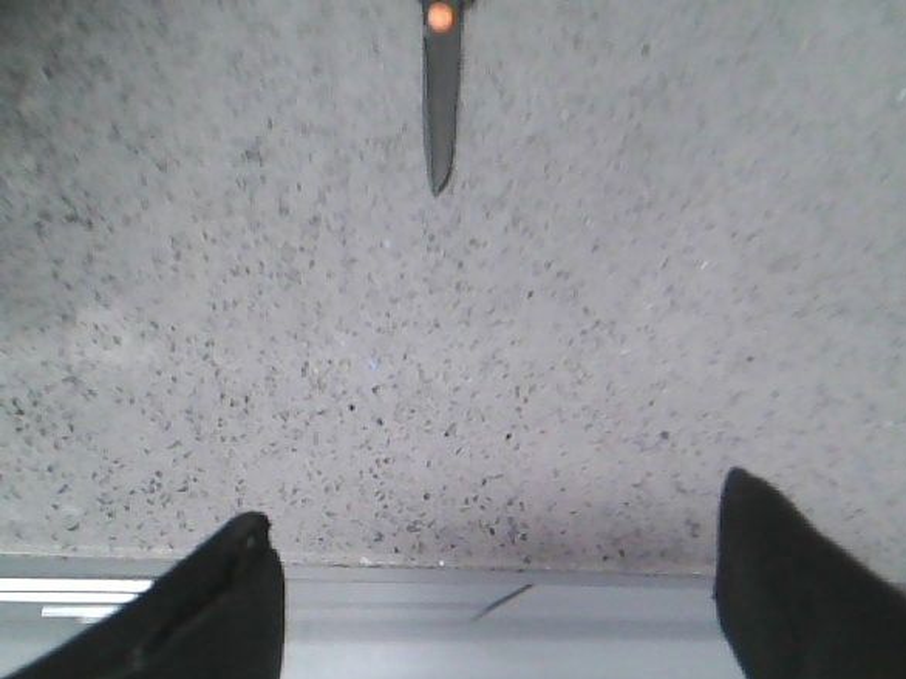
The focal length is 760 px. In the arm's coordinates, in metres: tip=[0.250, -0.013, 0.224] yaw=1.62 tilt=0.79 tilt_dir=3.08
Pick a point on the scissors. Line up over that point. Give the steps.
Scissors: pixel (438, 96)
Going straight down, the gripper lands at: (468, 628)
Error right in the picture ≈ -0.011 m
Error up in the picture ≈ 0.195 m
Picture right, in the arm's axes = (cos(yaw), sin(yaw)) = (cos(1.62), sin(1.62)) = (-0.049, 0.999)
Picture up, in the arm's axes = (-sin(yaw), cos(yaw)) = (-0.999, -0.049)
Move = error right × picture right + error up × picture up = -0.011 × (-0.049, 0.999) + 0.195 × (-0.999, -0.049) = (-0.194, -0.021) m
New position = tip + move = (0.250, -0.013) + (-0.194, -0.021) = (0.056, -0.034) m
Distance to move = √((-0.194)² + (-0.021)²) = 0.195 m
Lined up already (within 0.02 m)? 0.195 ≥ 0.02, so no
